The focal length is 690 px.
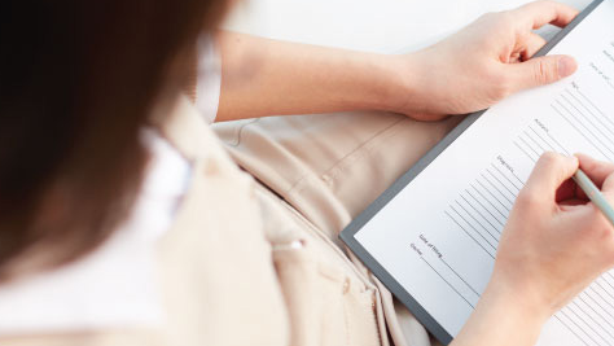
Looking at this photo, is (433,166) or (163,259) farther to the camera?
(433,166)

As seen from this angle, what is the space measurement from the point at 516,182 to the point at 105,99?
46 cm

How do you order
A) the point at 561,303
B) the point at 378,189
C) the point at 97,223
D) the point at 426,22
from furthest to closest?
1. the point at 426,22
2. the point at 378,189
3. the point at 561,303
4. the point at 97,223

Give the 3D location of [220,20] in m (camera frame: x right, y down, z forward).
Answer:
(-0.04, -0.07, 0.32)

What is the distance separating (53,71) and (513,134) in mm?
488

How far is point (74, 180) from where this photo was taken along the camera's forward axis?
0.99ft

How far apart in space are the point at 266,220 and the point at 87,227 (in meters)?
0.23

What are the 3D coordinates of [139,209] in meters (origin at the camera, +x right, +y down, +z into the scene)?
(-0.09, 0.02, 0.39)

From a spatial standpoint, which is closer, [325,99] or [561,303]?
[561,303]

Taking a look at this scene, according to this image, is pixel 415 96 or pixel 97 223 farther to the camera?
pixel 415 96

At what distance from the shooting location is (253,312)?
44 centimetres

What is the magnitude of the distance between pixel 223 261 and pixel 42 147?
0.17 metres

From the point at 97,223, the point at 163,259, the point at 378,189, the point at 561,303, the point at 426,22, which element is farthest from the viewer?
the point at 426,22

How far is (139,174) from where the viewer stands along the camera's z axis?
0.33 m

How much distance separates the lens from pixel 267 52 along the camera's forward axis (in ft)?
2.20

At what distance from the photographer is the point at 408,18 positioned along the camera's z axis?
855mm

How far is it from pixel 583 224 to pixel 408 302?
0.17 metres

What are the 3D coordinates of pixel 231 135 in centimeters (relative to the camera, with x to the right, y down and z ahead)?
(-8, -4, 73)

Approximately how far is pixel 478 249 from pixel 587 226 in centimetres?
12

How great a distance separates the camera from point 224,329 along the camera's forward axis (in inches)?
16.8

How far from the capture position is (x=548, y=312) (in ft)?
1.86

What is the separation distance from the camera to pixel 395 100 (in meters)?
0.67

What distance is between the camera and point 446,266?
25.0 inches
